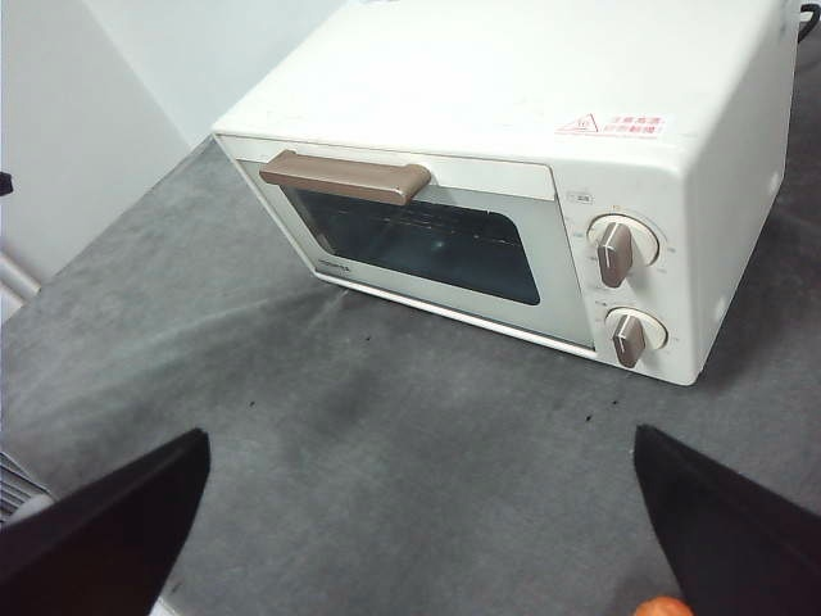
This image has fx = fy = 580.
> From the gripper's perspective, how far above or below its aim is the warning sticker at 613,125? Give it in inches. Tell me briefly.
Target offset 2.1 inches up.
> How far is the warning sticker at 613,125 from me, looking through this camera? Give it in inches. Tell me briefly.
It's 11.0 inches away.
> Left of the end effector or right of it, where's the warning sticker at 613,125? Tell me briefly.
Right, no doubt.
